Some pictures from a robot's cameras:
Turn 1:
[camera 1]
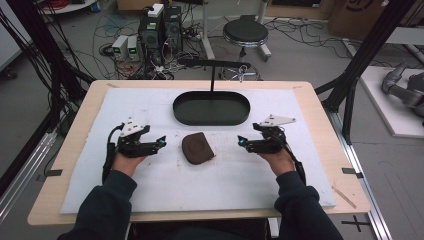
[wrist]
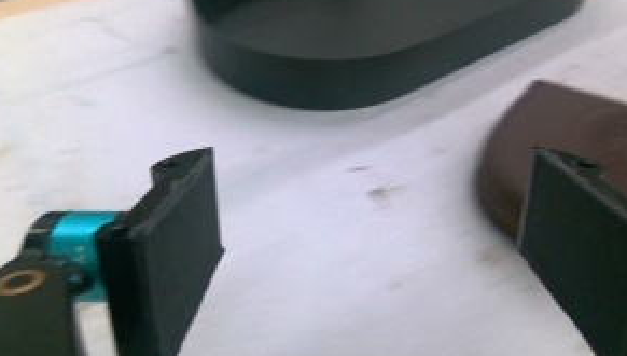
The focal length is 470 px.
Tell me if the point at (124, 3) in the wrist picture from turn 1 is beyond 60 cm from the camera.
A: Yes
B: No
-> B
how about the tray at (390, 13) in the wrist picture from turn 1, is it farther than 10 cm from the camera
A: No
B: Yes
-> B
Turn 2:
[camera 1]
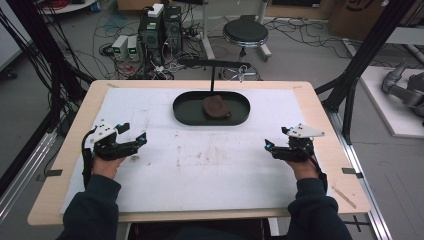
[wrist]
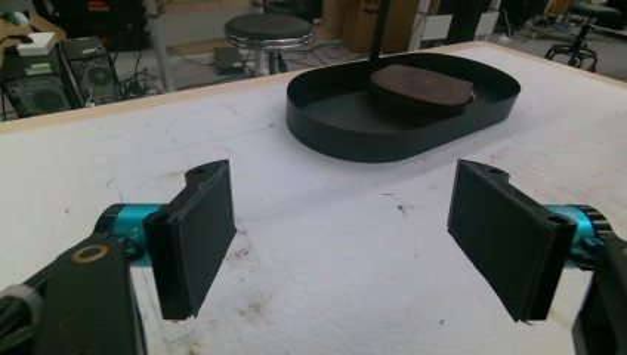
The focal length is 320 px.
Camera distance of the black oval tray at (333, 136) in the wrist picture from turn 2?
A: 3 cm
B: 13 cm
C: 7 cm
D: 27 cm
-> D
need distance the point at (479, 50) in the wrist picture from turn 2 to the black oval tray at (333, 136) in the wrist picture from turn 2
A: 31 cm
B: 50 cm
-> B
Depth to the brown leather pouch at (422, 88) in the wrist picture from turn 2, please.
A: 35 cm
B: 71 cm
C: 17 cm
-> A
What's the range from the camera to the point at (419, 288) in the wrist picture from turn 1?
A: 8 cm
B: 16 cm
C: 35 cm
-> B
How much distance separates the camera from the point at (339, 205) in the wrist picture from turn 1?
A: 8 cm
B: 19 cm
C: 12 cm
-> B
